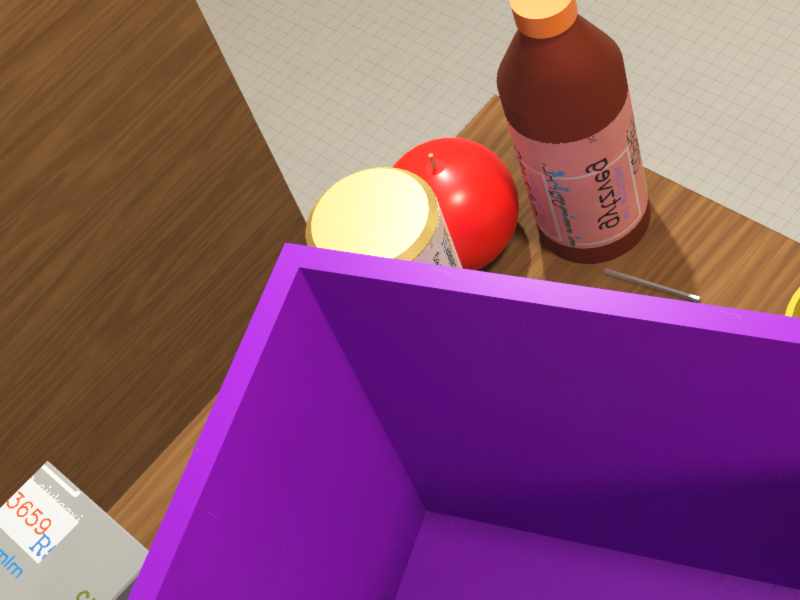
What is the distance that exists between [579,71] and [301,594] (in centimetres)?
27.6

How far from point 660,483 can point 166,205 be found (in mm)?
685

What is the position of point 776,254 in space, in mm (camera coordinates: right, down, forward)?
(199, -24, 794)

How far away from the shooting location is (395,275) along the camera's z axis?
1.870ft

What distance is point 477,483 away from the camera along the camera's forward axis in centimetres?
70.7

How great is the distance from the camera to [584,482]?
2.184ft

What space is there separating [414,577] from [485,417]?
13.2cm

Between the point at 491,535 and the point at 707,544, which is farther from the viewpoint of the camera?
the point at 491,535

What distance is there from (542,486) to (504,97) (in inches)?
7.55

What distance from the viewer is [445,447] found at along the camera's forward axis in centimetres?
68.3

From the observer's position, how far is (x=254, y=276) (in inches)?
53.80

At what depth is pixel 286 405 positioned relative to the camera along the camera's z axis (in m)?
0.591

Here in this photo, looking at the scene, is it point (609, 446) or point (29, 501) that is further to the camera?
point (609, 446)

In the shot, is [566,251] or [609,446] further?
[566,251]

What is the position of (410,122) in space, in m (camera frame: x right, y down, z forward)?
(0.014, -0.239, 2.022)

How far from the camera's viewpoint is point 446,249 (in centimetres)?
72.6

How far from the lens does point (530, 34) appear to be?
700 mm
